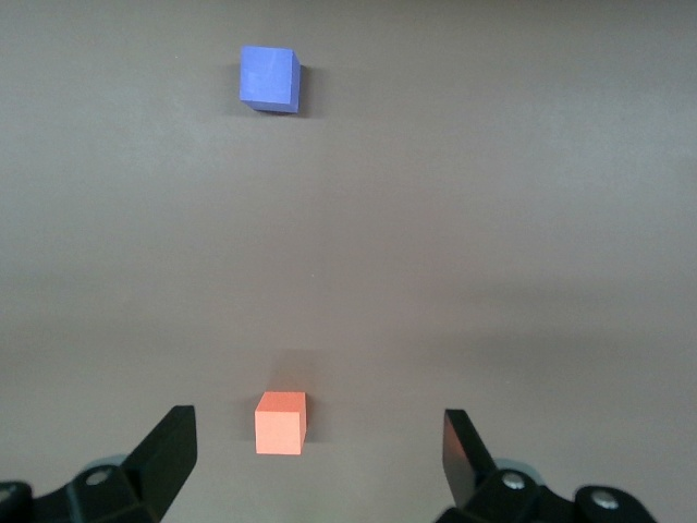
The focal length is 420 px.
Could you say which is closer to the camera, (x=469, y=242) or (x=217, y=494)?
(x=469, y=242)

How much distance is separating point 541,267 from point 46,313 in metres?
0.701

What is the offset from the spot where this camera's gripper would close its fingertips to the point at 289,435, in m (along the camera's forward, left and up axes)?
(0.401, 0.073, -0.172)

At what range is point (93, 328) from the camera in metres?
0.601

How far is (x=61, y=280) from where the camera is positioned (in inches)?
23.18

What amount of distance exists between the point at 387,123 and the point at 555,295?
1.080ft

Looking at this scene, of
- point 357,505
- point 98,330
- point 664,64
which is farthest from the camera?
point 357,505

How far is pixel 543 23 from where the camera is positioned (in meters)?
0.521

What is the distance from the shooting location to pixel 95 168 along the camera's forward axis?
0.562 meters

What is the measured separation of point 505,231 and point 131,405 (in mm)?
595

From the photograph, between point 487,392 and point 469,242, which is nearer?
point 469,242

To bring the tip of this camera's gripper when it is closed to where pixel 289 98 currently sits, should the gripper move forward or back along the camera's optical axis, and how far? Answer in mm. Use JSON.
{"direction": "forward", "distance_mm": 325}

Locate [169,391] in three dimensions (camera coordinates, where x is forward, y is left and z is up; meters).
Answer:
(0.616, 0.268, -0.189)

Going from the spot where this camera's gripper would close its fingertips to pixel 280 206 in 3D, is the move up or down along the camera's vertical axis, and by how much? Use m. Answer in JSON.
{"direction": "up", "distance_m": 0.136}

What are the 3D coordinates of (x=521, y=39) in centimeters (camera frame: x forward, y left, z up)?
(52.5, -21.3, 28.1)

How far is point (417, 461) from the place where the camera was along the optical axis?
0.629 metres

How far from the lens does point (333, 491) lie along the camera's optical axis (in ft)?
2.104

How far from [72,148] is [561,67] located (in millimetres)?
647

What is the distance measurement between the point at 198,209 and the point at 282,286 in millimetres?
153

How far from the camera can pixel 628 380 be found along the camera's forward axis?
0.600 meters

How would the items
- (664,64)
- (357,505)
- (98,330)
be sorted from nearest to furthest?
1. (664,64)
2. (98,330)
3. (357,505)

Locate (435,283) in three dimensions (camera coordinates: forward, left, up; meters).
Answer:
(0.581, -0.115, -0.028)

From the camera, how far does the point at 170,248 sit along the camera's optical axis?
0.579 meters

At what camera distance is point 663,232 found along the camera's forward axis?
1.847 ft

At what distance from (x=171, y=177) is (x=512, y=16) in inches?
19.03

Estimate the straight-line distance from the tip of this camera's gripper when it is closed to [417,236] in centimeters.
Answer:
43.0
